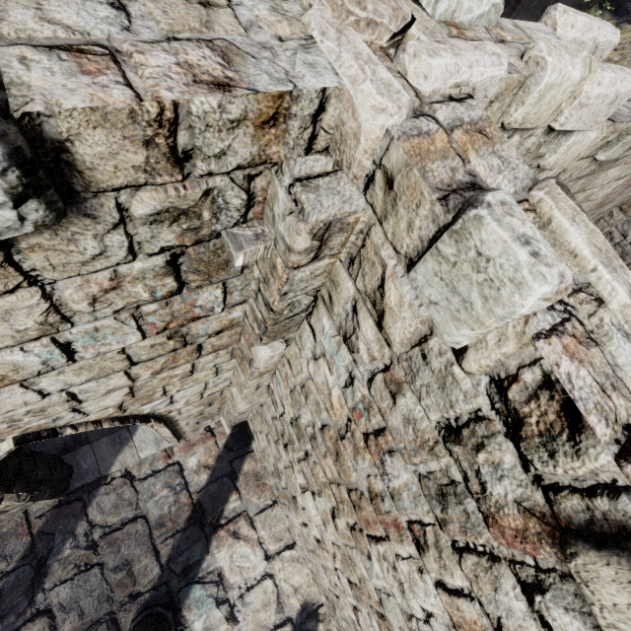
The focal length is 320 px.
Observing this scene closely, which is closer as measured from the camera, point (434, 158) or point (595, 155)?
point (434, 158)

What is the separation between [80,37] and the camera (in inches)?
42.3

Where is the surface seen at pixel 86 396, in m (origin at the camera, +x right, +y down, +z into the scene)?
(-1.89, 0.67, 2.60)

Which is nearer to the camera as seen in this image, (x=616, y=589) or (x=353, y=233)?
(x=616, y=589)

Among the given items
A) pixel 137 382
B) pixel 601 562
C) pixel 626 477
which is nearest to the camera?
pixel 626 477

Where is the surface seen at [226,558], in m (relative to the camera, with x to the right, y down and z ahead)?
(-1.71, 4.65, 6.03)

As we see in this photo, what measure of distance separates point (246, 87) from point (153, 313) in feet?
4.67

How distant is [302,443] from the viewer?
364 cm

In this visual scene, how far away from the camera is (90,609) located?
5.28 meters

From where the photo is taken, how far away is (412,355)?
5.13 ft

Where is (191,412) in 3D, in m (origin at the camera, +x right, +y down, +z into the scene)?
(-1.94, 1.52, 4.94)

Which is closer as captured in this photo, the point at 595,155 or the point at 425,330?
the point at 425,330

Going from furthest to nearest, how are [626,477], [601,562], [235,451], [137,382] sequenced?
[235,451]
[137,382]
[601,562]
[626,477]

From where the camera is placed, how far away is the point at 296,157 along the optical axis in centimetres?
152

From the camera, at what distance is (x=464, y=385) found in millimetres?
1321

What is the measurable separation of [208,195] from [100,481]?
6.96m

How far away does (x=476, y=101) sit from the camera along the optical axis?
4.98 feet

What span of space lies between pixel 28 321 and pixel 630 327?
2.60 meters

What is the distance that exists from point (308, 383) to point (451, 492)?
1552 millimetres

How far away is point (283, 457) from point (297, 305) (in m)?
3.26

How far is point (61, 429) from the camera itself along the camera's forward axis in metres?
2.95

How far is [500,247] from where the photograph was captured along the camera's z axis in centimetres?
97

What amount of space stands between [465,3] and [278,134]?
4.86 feet
